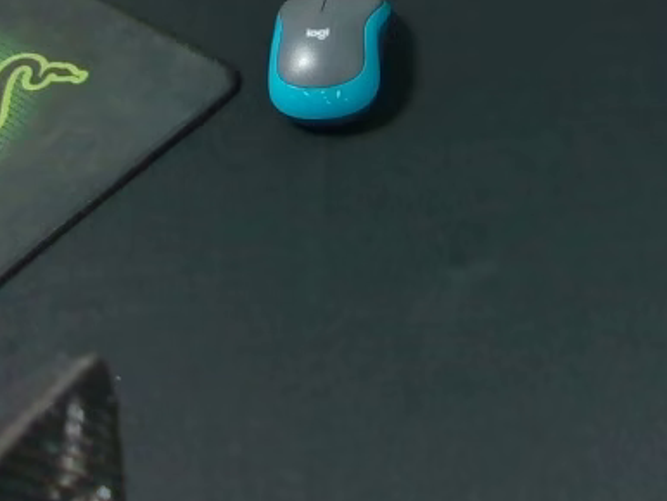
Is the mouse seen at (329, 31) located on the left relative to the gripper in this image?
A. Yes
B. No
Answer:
A.
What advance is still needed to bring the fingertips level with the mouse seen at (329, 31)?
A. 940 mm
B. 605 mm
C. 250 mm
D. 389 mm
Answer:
D.
